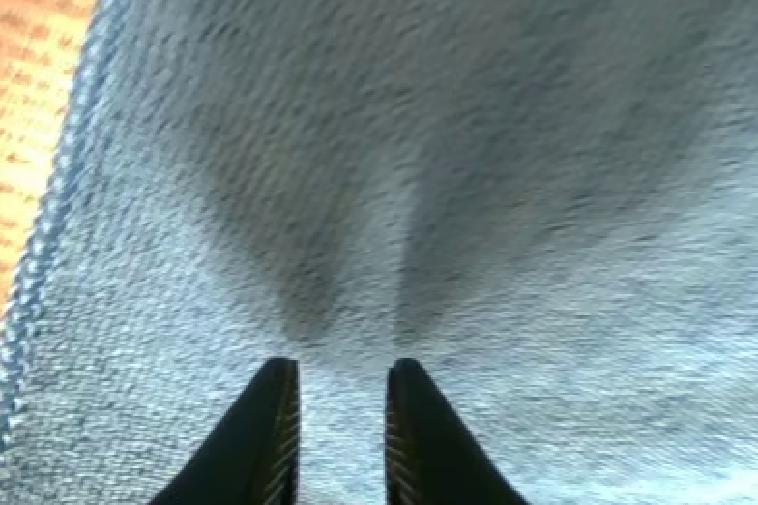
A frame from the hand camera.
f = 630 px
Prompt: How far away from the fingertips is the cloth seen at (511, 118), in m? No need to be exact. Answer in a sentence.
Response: The cloth seen at (511, 118) is located 0.05 m from the end effector's fingertips.

